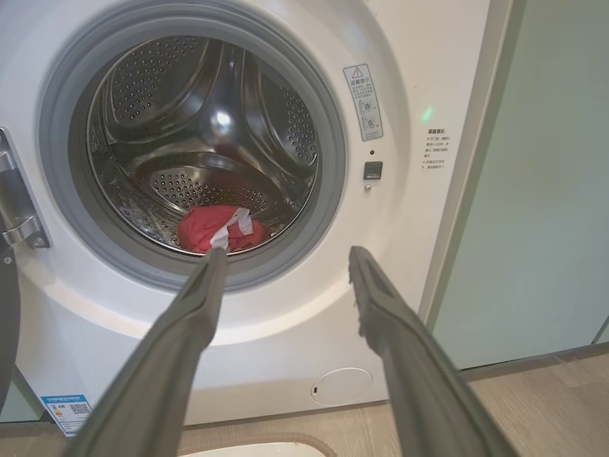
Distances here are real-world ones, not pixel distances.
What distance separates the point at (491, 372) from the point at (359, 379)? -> 13.8 in
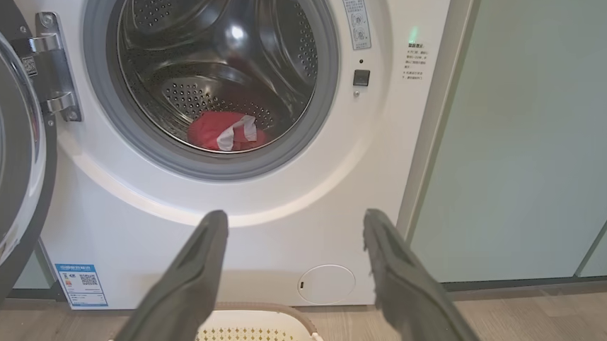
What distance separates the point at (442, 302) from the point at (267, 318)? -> 20.7 in
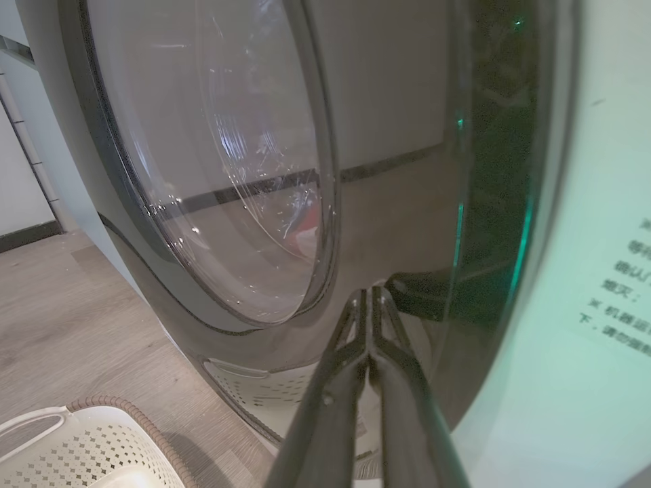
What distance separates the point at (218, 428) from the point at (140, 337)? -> 11.4 in
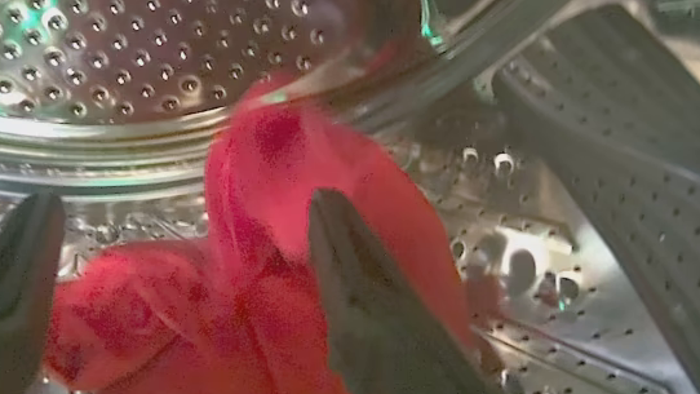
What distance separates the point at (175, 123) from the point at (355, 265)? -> 10.2 in
